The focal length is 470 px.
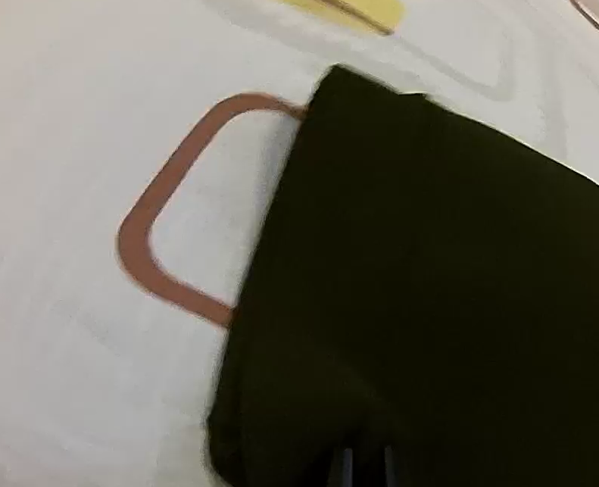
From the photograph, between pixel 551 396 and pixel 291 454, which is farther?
pixel 551 396

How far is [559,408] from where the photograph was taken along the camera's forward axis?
0.428 feet

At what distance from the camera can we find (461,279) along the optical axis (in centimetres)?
14.0

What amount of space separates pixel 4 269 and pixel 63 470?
5.3 centimetres

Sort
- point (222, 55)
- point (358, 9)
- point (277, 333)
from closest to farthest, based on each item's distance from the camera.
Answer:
point (277, 333)
point (222, 55)
point (358, 9)

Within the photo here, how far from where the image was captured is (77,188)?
0.124 m

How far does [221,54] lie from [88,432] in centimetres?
14.0

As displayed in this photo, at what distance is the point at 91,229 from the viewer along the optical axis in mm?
120

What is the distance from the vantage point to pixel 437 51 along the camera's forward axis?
0.749ft

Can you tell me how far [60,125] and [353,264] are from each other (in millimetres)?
103

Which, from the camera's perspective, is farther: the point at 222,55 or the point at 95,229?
the point at 222,55

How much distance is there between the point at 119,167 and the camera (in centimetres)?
13.2

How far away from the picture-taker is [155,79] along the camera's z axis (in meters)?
0.154

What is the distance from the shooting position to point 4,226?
0.111m

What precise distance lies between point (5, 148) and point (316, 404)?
0.120 metres

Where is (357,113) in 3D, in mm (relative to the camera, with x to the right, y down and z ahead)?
(20, -49, 167)

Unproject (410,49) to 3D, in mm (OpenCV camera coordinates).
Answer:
(52, -102, 220)

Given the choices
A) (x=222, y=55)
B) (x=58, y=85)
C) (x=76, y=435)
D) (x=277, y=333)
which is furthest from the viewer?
(x=222, y=55)

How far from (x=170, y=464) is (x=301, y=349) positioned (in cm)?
4.3

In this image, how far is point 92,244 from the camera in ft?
0.386

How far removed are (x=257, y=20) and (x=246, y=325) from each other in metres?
0.140

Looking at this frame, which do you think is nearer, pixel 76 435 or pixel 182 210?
pixel 76 435

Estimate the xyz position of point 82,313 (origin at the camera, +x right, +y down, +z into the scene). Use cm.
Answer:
(-5.5, 1.5, 10.8)
